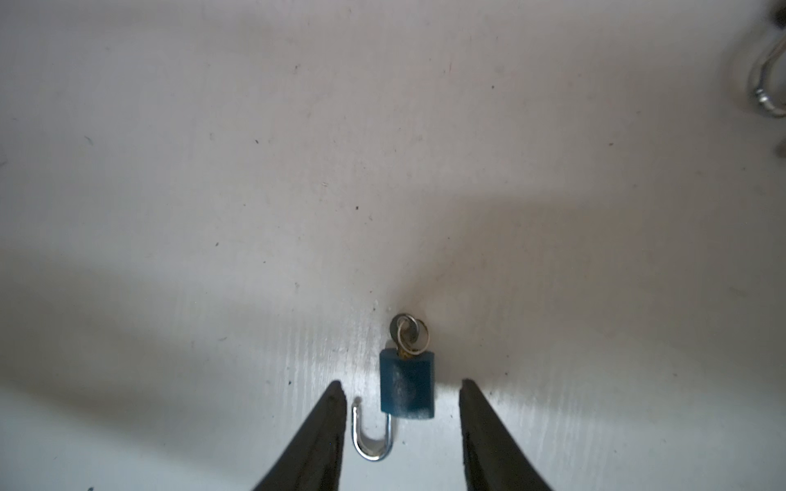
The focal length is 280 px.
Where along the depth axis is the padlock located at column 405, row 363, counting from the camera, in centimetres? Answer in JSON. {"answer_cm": 11.9}
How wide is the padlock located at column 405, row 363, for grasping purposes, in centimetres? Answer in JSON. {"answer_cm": 2.4}
